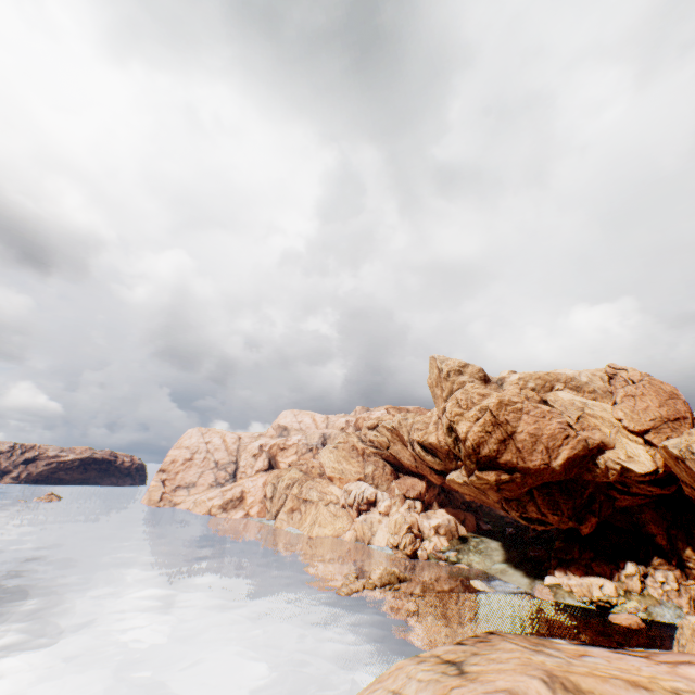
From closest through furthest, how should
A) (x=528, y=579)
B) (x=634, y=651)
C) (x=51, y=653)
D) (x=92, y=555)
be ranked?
1. (x=634, y=651)
2. (x=51, y=653)
3. (x=92, y=555)
4. (x=528, y=579)

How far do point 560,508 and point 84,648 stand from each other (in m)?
68.6

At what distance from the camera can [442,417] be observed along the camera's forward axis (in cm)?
6956

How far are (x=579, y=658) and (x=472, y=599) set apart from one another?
61.6 metres

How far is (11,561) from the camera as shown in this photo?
53.6 metres

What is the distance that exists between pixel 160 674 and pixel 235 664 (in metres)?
6.40

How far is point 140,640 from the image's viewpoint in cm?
3544

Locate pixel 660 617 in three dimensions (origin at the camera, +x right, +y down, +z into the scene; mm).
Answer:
(48600, 41862, 53906)

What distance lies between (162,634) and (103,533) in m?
51.0

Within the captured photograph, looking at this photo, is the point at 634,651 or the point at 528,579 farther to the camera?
the point at 528,579

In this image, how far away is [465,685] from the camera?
512cm

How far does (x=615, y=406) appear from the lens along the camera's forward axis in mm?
63906

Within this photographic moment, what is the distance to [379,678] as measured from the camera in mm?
6840

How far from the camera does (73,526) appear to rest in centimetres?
7875

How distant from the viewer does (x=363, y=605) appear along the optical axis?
1933 inches

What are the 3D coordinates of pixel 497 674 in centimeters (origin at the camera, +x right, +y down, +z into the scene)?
(233, 508, 539)

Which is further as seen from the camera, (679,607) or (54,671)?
(679,607)

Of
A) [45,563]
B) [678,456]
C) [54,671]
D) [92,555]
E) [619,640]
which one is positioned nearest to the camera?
[54,671]

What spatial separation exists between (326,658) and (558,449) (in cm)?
4428

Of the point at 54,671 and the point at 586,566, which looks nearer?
the point at 54,671

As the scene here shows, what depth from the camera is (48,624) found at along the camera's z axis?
36.7m

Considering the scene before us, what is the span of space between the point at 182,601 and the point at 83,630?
11548 millimetres

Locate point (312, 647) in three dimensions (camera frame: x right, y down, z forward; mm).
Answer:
(-3748, 31889, 36906)
